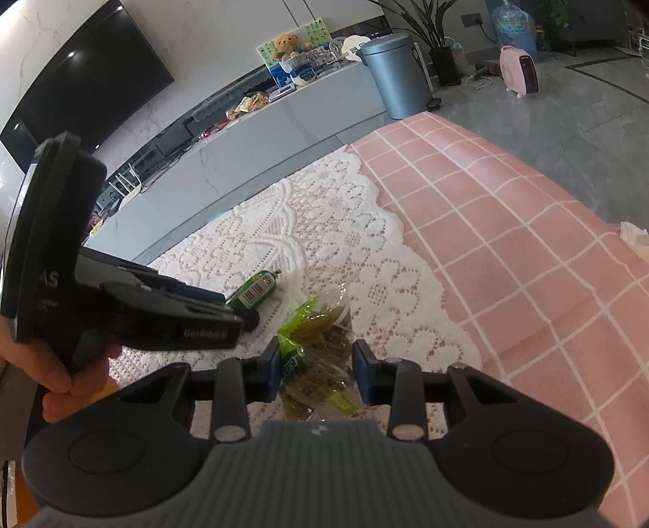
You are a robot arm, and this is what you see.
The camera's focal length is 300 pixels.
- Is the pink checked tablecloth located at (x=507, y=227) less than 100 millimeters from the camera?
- no
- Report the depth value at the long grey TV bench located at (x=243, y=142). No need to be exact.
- around 1390 millimeters
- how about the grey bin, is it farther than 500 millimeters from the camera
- yes
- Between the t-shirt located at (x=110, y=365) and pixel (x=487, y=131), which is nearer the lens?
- not in this picture
